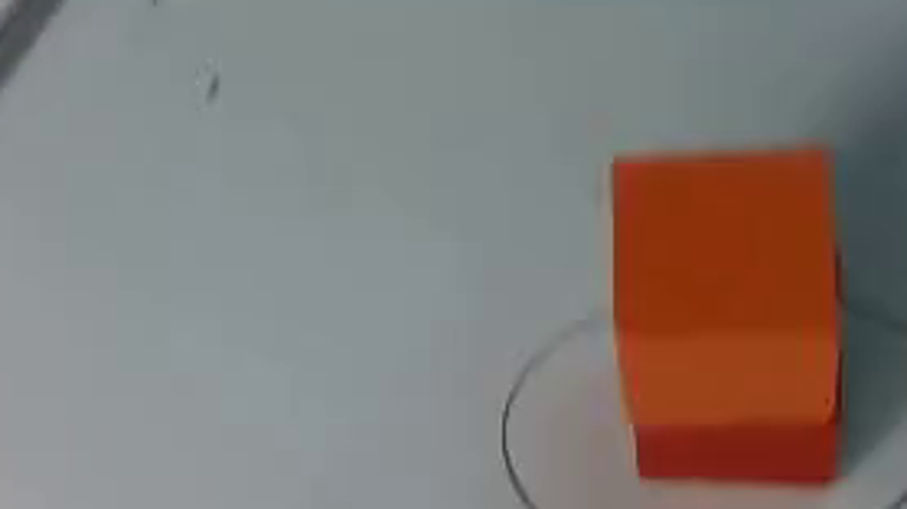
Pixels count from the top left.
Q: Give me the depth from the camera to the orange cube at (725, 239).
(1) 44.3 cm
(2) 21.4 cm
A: 1
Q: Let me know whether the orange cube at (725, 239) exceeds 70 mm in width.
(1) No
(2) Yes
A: 1
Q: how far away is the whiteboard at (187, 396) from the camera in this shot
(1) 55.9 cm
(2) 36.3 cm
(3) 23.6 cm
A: 1
